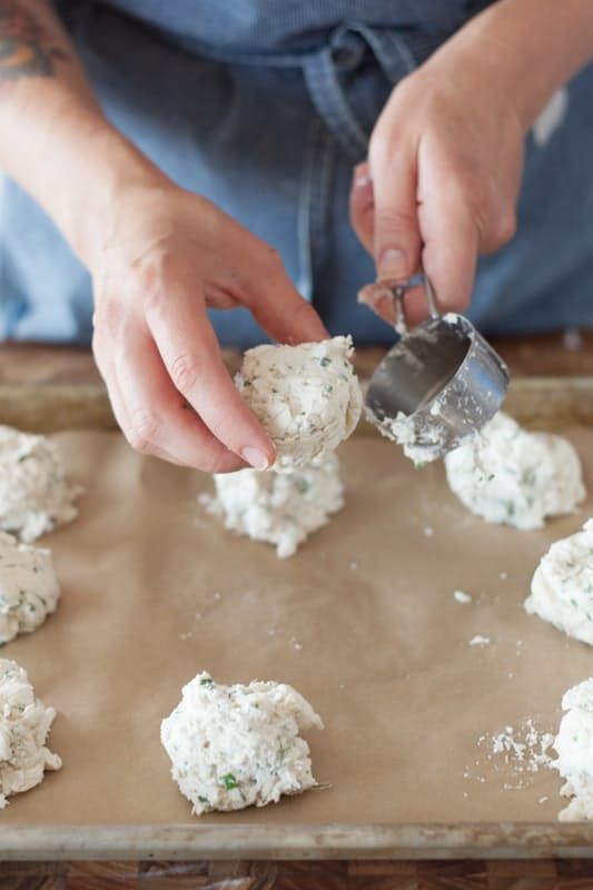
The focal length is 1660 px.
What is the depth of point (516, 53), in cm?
77.8
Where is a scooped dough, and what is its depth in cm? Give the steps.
Location: (238, 743)
Edge pixels: (164, 745), (322, 728)
Size in pixels = sqrt((322 - 164)^2 + (745 - 728)^2) = 159 px
True size ≈ 6.1 cm
Distance = focal length * true size / size in pixels = 1660 * 6.1 / 159 = 63.7 cm
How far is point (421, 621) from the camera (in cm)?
72.6
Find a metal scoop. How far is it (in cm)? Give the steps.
Location: (434, 381)
Edge pixels: (427, 278), (427, 461)
Size in pixels = 461 - 278 = 183 px
True size ≈ 7.8 cm
Distance = focal length * true size / size in pixels = 1660 * 7.8 / 183 = 70.8 cm
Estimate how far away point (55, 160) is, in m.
0.751
